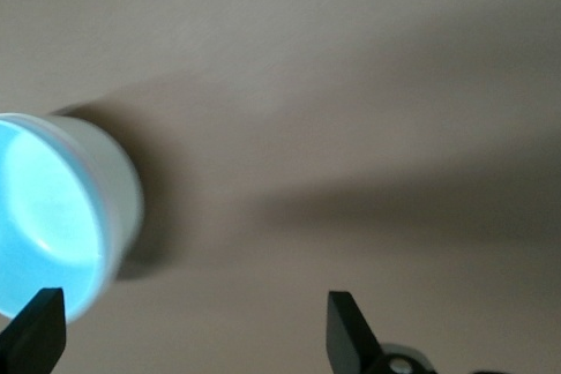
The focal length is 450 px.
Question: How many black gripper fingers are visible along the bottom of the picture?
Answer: Two fingers

Question: Distance of the white bowl at pixel 116,184 from the gripper fingertips? Answer in a sentence.
Answer: The white bowl at pixel 116,184 lies roughly 4.0in from the fingertips.

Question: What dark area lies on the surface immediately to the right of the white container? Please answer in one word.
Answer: Shadow

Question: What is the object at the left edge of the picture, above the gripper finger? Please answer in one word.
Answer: Cup

